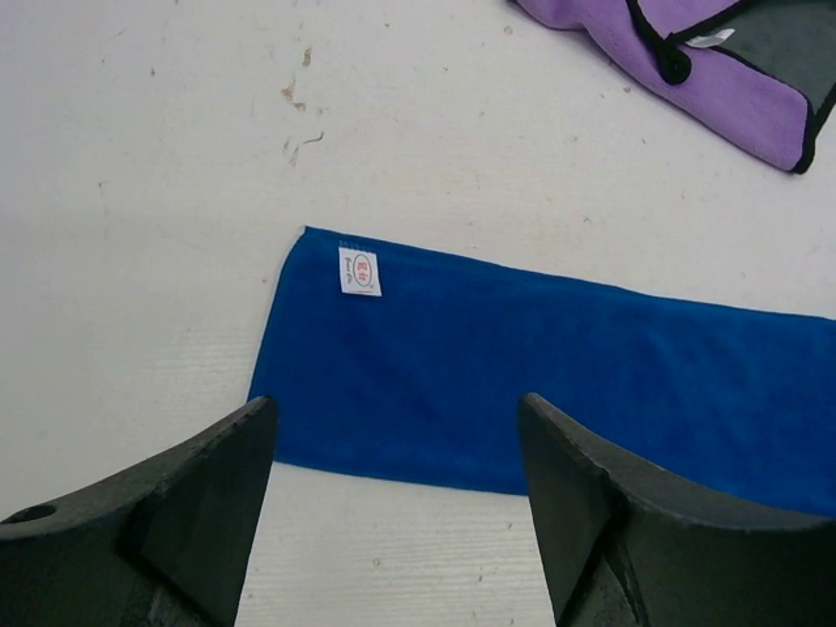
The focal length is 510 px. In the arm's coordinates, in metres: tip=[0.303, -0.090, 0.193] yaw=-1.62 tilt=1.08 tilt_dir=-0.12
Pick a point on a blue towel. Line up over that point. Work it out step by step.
Blue towel: at (399, 384)
Going straight down, the gripper lands at: (371, 422)
Offset right in the picture ≈ 0.017 m
Offset up in the picture ≈ 0.024 m
Picture right, in the arm's axes = (cos(yaw), sin(yaw)) = (cos(-1.62), sin(-1.62)) = (-0.049, -0.999)
Picture up, in the arm's axes = (-sin(yaw), cos(yaw)) = (0.999, -0.049)
Move = offset right * picture right + offset up * picture up = 0.017 * (-0.049, -0.999) + 0.024 * (0.999, -0.049) = (0.023, -0.018) m
Target = tip + move = (0.303, -0.090) + (0.023, -0.018) = (0.326, -0.108) m
Distance to move = sqrt(0.023^2 + (-0.018)^2) = 0.029 m
Lined up before moving (within 0.02 m)? 0.029 >= 0.02, so no
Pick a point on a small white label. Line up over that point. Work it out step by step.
Small white label: at (358, 264)
Going straight down, the gripper lands at: (371, 422)
Offset right in the picture ≈ -0.011 m
Offset up in the picture ≈ 0.104 m
Picture right, in the arm's axes = (cos(yaw), sin(yaw)) = (cos(-1.62), sin(-1.62)) = (-0.049, -0.999)
Picture up, in the arm's axes = (-sin(yaw), cos(yaw)) = (0.999, -0.049)
Move = offset right * picture right + offset up * picture up = -0.011 * (-0.049, -0.999) + 0.104 * (0.999, -0.049) = (0.104, 0.006) m
Target = tip + move = (0.303, -0.090) + (0.104, 0.006) = (0.407, -0.084) m
Distance to move = sqrt(0.104^2 + 0.006^2) = 0.104 m
Lined up before moving (within 0.02 m)? 0.104 >= 0.02, so no
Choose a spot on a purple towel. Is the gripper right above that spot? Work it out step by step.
Purple towel: at (759, 88)
Going straight down, the gripper lands at: (371, 422)
Offset right in the picture ≈ 0.314 m
Offset up in the picture ≈ 0.274 m
Picture right, in the arm's axes = (cos(yaw), sin(yaw)) = (cos(-1.62), sin(-1.62)) = (-0.049, -0.999)
Picture up, in the arm's axes = (-sin(yaw), cos(yaw)) = (0.999, -0.049)
Move = offset right * picture right + offset up * picture up = 0.314 * (-0.049, -0.999) + 0.274 * (0.999, -0.049) = (0.258, -0.327) m
Target = tip + move = (0.303, -0.090) + (0.258, -0.327) = (0.561, -0.417) m
Distance to move = sqrt(0.258^2 + (-0.327)^2) = 0.417 m
Lined up (within 0.02 m)? 0.417 >= 0.02, so no
